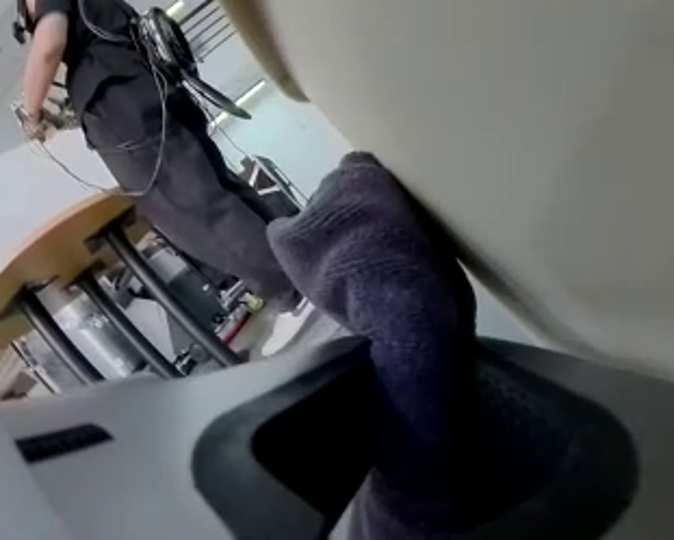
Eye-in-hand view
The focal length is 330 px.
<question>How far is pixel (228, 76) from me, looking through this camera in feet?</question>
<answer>13.9</answer>
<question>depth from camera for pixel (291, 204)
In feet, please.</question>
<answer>8.3</answer>
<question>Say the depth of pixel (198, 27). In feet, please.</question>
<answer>13.6</answer>
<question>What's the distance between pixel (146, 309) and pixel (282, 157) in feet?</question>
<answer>13.7</answer>
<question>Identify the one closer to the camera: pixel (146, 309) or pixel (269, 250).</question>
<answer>pixel (269, 250)</answer>
